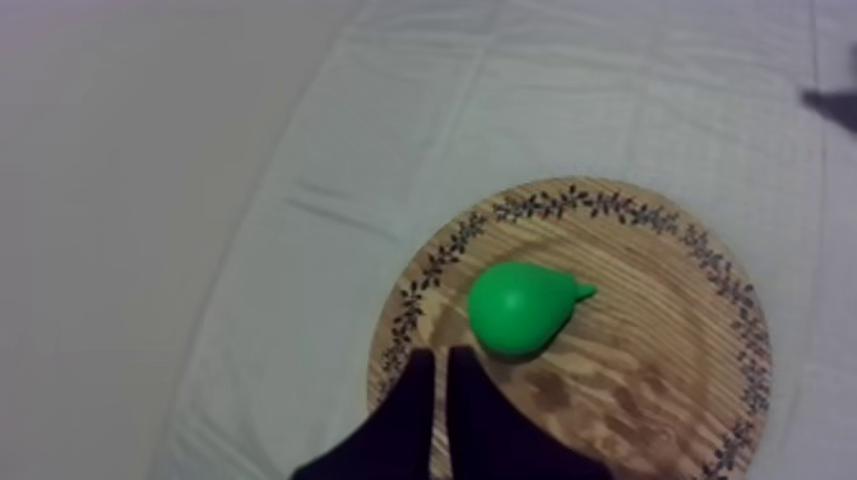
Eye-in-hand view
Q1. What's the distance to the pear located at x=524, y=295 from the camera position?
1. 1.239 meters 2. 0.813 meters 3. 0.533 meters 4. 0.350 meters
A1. 4

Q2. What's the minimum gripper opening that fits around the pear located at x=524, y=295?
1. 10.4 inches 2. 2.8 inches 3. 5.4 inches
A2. 2

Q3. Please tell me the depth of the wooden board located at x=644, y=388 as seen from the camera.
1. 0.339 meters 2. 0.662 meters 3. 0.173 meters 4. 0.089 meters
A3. 1

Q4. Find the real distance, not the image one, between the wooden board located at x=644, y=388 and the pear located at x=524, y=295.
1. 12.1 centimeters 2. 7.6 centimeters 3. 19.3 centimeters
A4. 1

